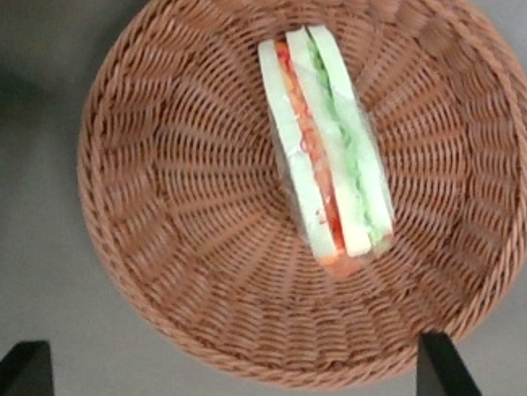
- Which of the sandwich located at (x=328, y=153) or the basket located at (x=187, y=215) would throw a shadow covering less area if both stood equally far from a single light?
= the sandwich
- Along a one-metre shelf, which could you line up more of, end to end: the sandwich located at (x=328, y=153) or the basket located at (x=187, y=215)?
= the sandwich
